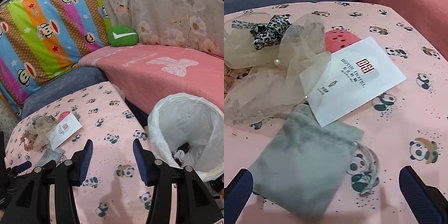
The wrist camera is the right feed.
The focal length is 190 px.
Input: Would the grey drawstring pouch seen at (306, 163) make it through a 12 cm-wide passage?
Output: yes
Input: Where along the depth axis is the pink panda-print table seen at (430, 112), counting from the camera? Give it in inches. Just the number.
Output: 7.9
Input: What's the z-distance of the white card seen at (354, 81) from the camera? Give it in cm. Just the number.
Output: 18.4
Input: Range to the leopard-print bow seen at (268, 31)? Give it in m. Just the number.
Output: 0.154
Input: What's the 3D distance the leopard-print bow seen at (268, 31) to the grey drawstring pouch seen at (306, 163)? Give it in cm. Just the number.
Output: 12.4
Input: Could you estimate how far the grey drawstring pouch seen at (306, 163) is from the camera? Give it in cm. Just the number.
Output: 15.7
